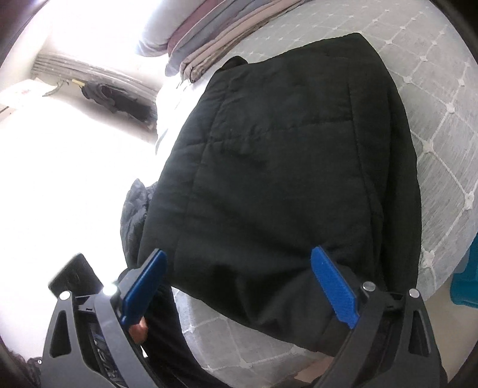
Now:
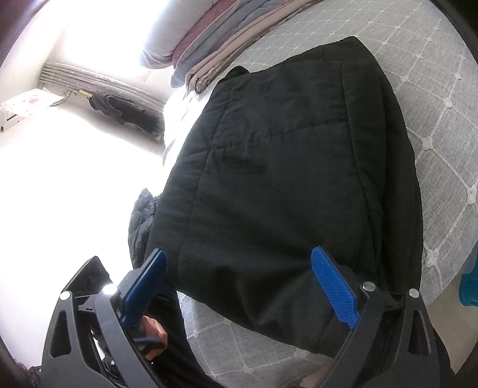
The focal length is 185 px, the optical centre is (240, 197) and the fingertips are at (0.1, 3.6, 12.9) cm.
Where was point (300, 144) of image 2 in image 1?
[304, 141]
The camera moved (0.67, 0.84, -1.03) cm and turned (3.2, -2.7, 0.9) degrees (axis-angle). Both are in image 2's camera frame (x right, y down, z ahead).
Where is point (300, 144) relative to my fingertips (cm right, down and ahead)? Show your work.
Match in image 1: (304, 141)
Lens distortion: small
Without the rotation = (304, 141) rotated by (-3.2, 2.7, -0.9) degrees = (312, 150)
Shift in x = 312 - 300 = 12 px
Pixels from centre = 312 - 240 = 72 px
Depth = (focal length * move right - pixels from centre * move ahead) / shift = (185 * 0.67 - 72 * (-1.03)) / 12 = (123.95 - (-74.16)) / 12 = 198.11 / 12 = 16.5 cm
Right of the camera: about 5.8 cm
Down from the camera: about -5.1 cm
Offset = (right, down, depth) - fingertips = (5.8, -5.1, 16.5) - (0.1, 3.6, 12.9) = (5.7, -8.7, 3.6) cm
Is that point where the fingertips would close? no
